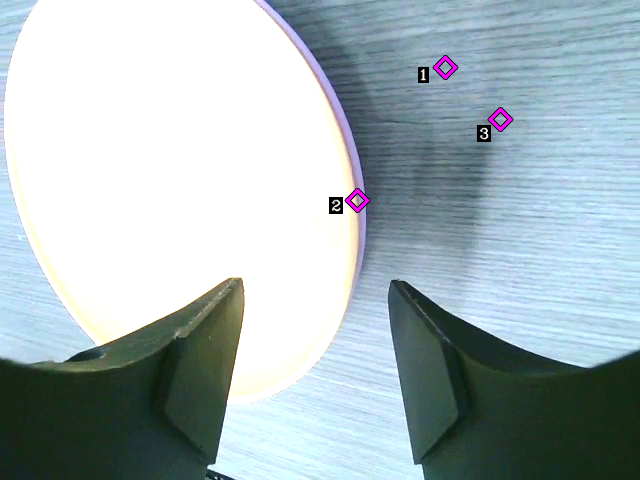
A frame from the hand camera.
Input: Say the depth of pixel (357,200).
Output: 138 millimeters
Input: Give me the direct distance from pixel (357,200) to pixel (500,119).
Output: 60 millimeters
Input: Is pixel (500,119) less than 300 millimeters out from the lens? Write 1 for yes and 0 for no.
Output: 1
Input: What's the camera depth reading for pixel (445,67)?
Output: 142 millimeters
